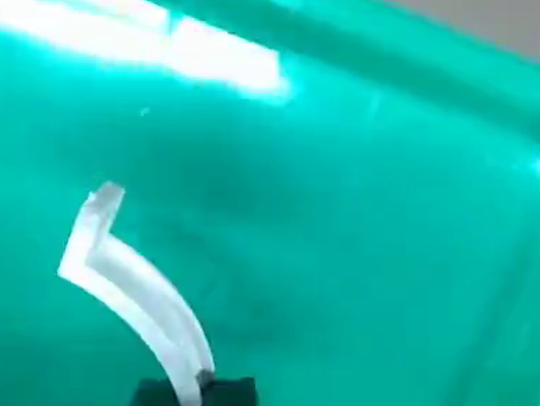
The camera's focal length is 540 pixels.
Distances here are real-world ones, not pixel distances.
point-to-point distance the point at (223, 399)–the point at (246, 374): 0.131 m
nearest to cam (the point at (85, 279)|the green tray at (339, 249)): the point at (85, 279)
spatial distance the green tray at (339, 249) to the point at (27, 31): 0.159 m
